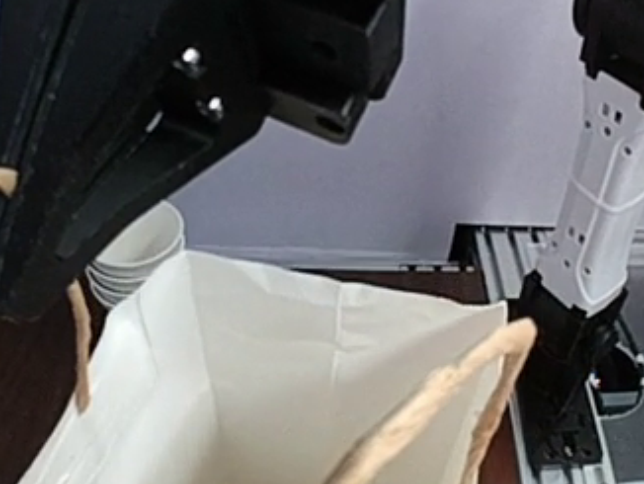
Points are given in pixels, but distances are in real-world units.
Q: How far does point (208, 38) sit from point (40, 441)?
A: ~21.4 inches
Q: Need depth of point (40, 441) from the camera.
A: ~21.9 inches
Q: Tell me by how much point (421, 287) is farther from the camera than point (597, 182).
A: ~11.8 inches
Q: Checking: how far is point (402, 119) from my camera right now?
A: ~27.0 inches
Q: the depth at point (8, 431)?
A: ~22.1 inches
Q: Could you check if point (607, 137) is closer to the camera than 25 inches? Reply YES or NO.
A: YES
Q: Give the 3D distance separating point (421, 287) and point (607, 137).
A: ~13.8 inches
